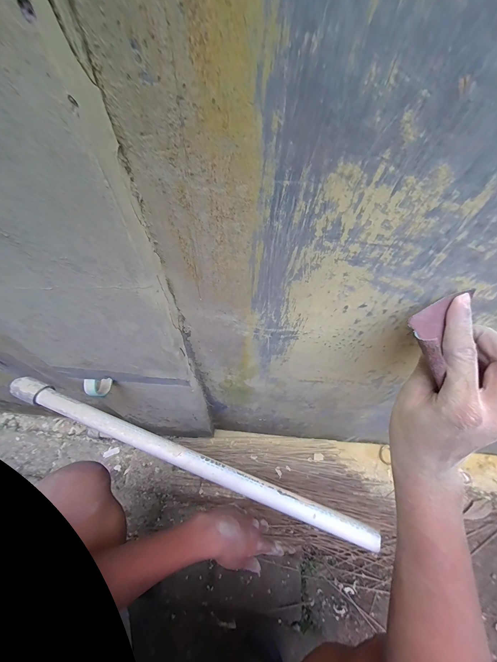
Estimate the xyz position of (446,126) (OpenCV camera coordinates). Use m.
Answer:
(0.095, -0.098, 0.115)

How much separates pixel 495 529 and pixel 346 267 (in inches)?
35.99

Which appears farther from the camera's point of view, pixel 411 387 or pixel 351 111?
pixel 411 387

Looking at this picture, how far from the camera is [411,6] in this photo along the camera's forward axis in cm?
8.9

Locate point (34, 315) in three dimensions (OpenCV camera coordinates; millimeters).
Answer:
(-206, -14, 226)

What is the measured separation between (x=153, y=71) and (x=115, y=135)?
0.04 meters

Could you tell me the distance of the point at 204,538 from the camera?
0.31m

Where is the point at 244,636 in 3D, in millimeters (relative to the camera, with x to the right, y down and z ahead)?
(-8, 639, 471)

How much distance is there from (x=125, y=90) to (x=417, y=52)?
12.9 centimetres

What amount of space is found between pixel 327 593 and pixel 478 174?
798 mm

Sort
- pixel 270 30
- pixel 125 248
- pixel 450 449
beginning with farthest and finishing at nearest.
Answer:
pixel 450 449
pixel 125 248
pixel 270 30

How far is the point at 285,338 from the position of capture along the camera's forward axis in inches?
10.85

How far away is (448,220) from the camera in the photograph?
0.15 m

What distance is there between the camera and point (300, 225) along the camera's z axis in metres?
0.16

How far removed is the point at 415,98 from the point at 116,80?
0.14 m

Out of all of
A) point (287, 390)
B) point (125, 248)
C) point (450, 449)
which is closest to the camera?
point (125, 248)

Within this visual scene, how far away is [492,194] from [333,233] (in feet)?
0.28

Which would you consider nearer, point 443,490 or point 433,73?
point 433,73

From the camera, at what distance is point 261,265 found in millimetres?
193

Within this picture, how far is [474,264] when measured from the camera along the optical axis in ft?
0.57

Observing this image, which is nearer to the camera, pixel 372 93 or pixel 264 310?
pixel 372 93

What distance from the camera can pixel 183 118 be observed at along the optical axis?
0.12m

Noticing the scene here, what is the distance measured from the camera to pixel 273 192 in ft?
0.48
